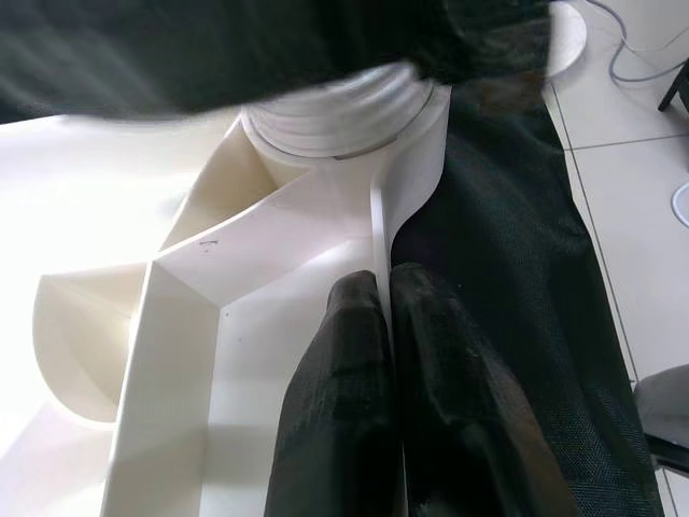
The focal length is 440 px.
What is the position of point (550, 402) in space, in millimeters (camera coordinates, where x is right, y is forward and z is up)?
(52, 115, -37)

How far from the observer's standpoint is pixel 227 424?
0.124 meters

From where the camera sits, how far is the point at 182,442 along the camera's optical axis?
115 mm

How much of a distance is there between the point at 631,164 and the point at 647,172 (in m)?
0.032

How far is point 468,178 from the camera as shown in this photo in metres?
0.146

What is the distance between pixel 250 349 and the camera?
133 millimetres

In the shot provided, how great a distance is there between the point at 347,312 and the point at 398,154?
0.048 metres

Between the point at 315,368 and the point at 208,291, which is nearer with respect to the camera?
the point at 315,368

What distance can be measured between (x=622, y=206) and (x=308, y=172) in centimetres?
89.1

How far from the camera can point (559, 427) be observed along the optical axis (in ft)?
0.369

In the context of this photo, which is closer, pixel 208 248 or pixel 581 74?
pixel 208 248

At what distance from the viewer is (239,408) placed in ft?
0.413

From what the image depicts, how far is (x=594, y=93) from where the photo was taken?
0.913 meters

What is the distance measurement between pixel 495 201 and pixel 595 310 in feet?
0.143

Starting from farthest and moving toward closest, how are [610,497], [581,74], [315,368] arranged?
1. [581,74]
2. [610,497]
3. [315,368]

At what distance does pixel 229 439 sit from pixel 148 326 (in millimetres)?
38

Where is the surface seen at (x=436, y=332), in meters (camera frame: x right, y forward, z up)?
(0.013, 0.065, -0.011)

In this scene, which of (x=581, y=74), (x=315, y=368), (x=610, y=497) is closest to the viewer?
(x=315, y=368)

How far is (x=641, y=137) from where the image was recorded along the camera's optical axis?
86.4 cm

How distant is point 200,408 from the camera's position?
0.408ft

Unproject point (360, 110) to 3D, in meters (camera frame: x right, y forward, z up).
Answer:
(0.002, 0.092, 0.031)

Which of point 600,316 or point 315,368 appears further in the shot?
point 600,316

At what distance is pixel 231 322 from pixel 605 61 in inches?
42.19
